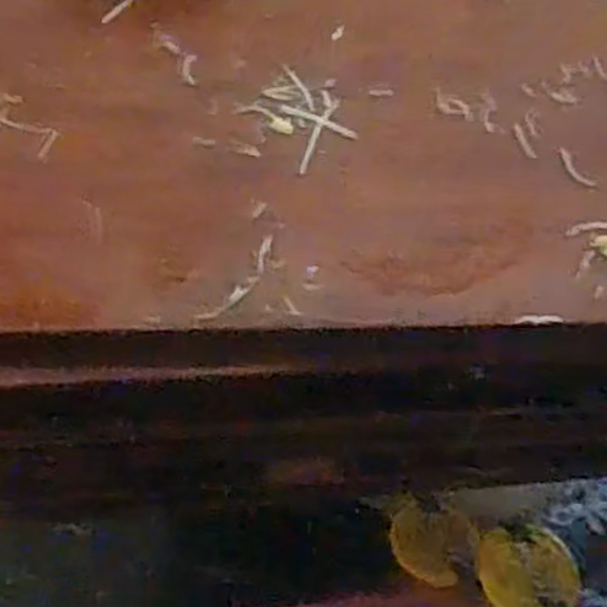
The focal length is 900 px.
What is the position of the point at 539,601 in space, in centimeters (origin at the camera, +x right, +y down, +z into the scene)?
(17.3, 21.8, 67.7)

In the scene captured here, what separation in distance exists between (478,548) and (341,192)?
17.86 inches

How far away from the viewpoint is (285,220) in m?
0.288

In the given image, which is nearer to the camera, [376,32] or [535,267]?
[535,267]

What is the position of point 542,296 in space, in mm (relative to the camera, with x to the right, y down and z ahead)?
(71, -2, 268)

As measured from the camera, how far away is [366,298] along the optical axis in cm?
27.1

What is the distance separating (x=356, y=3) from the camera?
0.356 meters

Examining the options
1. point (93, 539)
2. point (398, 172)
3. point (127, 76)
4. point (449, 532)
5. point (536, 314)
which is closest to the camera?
point (536, 314)

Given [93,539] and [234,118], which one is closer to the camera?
[234,118]

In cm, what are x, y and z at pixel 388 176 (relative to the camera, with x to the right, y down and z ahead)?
(2.8, -4.3, 30.0)

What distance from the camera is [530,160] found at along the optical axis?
30.5cm

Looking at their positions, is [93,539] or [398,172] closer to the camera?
[398,172]

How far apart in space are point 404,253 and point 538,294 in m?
0.042

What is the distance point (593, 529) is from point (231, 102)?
0.585 metres

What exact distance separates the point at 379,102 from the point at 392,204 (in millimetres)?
50

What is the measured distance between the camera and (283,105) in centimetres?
32.0

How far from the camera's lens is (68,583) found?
0.753 meters

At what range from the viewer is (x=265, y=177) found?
300mm

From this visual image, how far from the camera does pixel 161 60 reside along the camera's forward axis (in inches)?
13.30

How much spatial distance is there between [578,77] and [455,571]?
44.1cm

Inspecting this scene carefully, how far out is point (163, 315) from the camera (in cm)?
27.0

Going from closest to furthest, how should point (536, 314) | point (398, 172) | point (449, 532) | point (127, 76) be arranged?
point (536, 314)
point (398, 172)
point (127, 76)
point (449, 532)

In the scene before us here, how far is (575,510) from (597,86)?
533mm
